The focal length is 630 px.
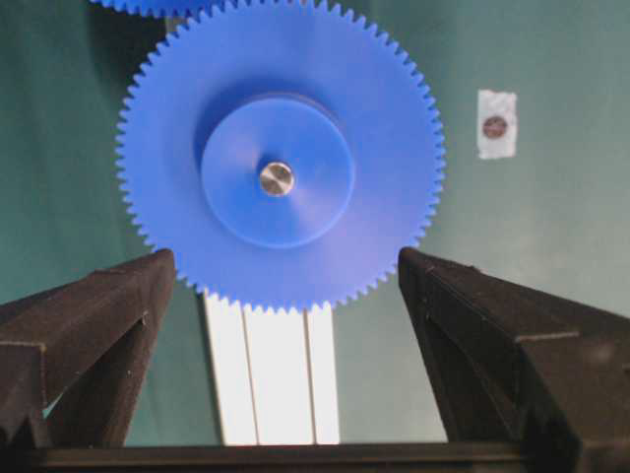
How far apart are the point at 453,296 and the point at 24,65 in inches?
9.66

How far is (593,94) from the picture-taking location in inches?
11.25

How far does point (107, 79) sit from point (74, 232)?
3.12 inches

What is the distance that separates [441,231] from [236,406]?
5.72 inches

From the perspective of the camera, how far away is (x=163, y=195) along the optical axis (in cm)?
23.7

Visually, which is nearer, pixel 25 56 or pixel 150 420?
pixel 25 56

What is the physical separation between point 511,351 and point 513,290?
2.7 cm

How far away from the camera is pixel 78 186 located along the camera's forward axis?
30.7cm

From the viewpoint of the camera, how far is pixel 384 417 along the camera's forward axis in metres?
0.349

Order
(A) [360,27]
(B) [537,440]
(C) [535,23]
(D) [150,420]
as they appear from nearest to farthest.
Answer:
(B) [537,440]
(A) [360,27]
(C) [535,23]
(D) [150,420]

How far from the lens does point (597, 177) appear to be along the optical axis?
0.300 m

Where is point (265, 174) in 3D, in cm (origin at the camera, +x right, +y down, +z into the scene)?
(-1.3, -2.0, 21.8)

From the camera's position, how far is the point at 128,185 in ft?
0.777

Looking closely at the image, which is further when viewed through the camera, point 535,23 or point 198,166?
point 535,23

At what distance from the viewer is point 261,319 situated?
1.056ft

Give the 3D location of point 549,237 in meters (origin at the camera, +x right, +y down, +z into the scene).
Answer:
(0.122, 0.003, 0.311)

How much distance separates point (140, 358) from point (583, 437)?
95 mm

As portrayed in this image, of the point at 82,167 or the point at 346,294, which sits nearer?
the point at 346,294

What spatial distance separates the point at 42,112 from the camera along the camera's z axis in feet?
0.967

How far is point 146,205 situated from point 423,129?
107 millimetres

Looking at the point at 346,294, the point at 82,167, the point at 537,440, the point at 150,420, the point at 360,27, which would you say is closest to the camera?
the point at 537,440

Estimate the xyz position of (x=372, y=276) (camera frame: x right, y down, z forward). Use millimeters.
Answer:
(27, 17, 246)

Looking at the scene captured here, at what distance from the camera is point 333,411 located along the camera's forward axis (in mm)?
345
